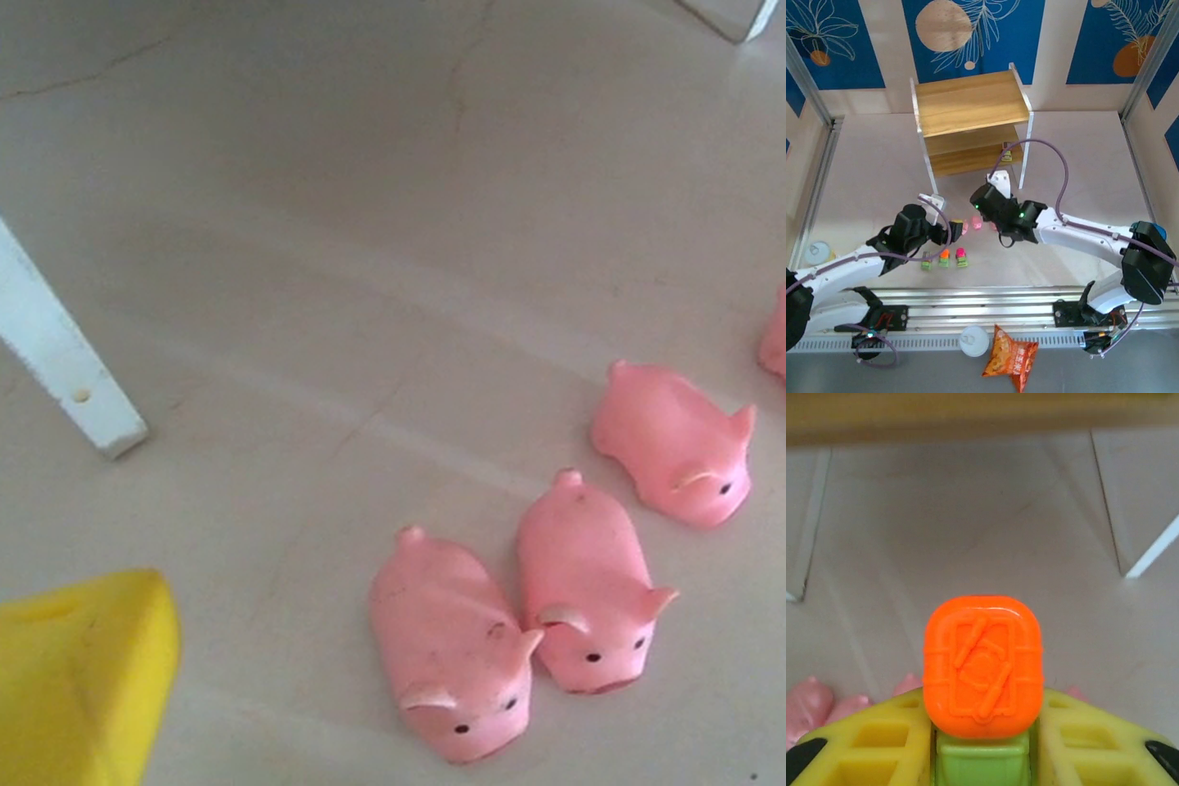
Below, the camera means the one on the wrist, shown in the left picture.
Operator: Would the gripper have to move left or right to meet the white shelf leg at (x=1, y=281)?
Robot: left
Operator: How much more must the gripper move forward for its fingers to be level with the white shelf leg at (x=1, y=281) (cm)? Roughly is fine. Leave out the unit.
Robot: 5
